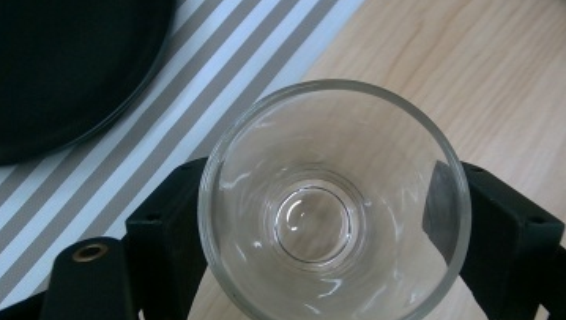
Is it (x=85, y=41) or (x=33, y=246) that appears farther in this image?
(x=85, y=41)

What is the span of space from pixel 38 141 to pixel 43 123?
14mm

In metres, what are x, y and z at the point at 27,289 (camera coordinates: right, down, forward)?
(-0.156, 0.079, 0.211)

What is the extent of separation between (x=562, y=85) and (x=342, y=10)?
0.496ft

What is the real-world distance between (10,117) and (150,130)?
0.092 meters

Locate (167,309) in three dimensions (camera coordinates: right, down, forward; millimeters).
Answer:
(-26, 34, 76)

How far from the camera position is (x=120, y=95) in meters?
0.214

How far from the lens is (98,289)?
59 mm

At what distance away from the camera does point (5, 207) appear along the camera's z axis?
22.5 centimetres

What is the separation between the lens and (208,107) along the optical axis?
23.0 centimetres

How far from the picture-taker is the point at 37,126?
22.3 cm

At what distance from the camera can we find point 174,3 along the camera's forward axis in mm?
224

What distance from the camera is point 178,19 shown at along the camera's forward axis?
9.76 inches

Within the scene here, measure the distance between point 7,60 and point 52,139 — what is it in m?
0.080

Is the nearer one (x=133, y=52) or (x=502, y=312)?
(x=502, y=312)

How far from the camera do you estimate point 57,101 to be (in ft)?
0.755

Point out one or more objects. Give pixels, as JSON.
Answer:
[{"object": "clear drinking glass", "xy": [331, 218]}]

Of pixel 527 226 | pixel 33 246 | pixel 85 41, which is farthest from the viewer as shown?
pixel 85 41
